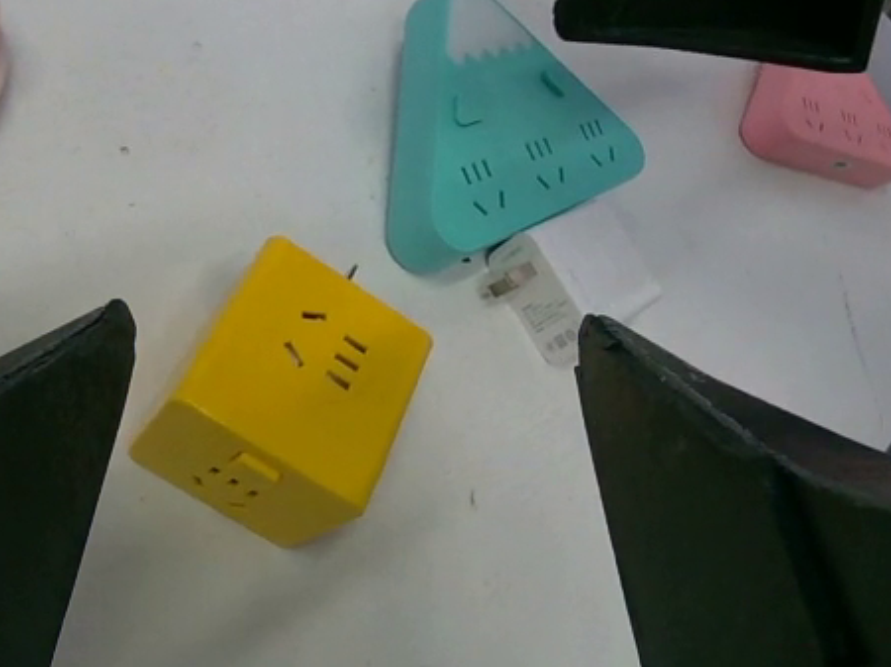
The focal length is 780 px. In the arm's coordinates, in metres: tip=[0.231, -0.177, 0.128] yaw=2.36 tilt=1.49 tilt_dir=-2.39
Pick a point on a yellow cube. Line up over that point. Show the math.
Yellow cube: pixel (278, 424)
Spot straight below the gripper: (250, 425)
Offset right in the picture ~ 0.008 m
Offset up in the picture ~ 0.002 m
Picture right, in the arm's axes = (cos(yaw), sin(yaw)) = (cos(2.36), sin(2.36)) = (-0.710, 0.704)
Picture up, in the arm's axes = (-sin(yaw), cos(yaw)) = (-0.704, -0.710)
Move = offset right * picture right + offset up * picture up = 0.008 * (-0.710, 0.704) + 0.002 * (-0.704, -0.710) = (-0.007, 0.004) m
Target = tip + move = (0.231, -0.177) + (-0.007, 0.004) = (0.224, -0.173) m
Length of the move = sqrt((-0.007)**2 + 0.004**2) = 0.008 m
Already lined up (within 0.02 m)? 0.008 < 0.02, so yes
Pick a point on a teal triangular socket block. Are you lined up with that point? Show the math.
Teal triangular socket block: pixel (507, 141)
Spot straight below the gripper: (250, 425)
Offset right in the picture ~ 0.104 m
Offset up in the picture ~ 0.151 m
Picture right, in the arm's axes = (cos(yaw), sin(yaw)) = (cos(2.36), sin(2.36)) = (-0.710, 0.704)
Picture up, in the arm's axes = (-sin(yaw), cos(yaw)) = (-0.704, -0.710)
Move = offset right * picture right + offset up * picture up = 0.104 * (-0.710, 0.704) + 0.151 * (-0.704, -0.710) = (-0.180, -0.034) m
Target = tip + move = (0.231, -0.177) + (-0.180, -0.034) = (0.051, -0.211) m
Length of the move = sqrt((-0.180)**2 + (-0.034)**2) = 0.183 m
Lined up (within 0.02 m)? 0.183 >= 0.02, so no
